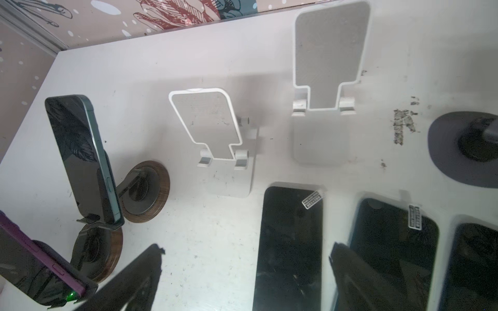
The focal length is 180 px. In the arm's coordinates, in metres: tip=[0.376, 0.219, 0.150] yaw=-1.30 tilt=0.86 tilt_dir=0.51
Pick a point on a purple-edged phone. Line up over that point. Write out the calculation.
Purple-edged phone: pixel (50, 279)
Where the gripper would land: (274, 236)
Offset right in the image ≈ -0.295 m
Offset up in the image ≈ -0.049 m
Image right, in the arm's axes = (cos(yaw), sin(yaw)) = (cos(-1.30), sin(-1.30)) = (0.267, -0.964)
Image up, in the arm's axes = (-sin(yaw), cos(yaw)) = (0.964, 0.267)
Move = offset right × image right + offset up × image up = -0.295 × (0.267, -0.964) + (-0.049) × (0.964, 0.267) = (-0.126, 0.271) m
Target = tip + move = (0.376, 0.219) + (-0.126, 0.271) = (0.250, 0.490) m
Distance to move = √((-0.126)² + 0.271²) = 0.299 m
Already lined up (within 0.02 m)? 0.299 ≥ 0.02, so no
